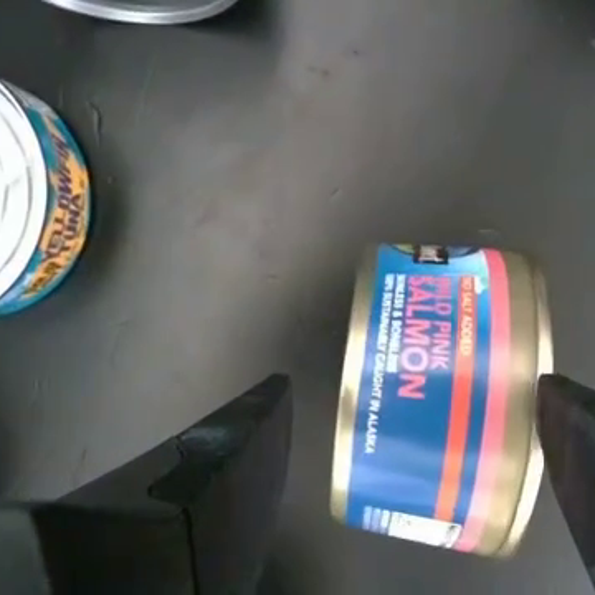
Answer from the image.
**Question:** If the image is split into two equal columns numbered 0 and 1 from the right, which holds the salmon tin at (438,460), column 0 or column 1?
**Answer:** Column 0.

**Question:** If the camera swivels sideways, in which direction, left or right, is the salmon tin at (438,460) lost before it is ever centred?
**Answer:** Left.

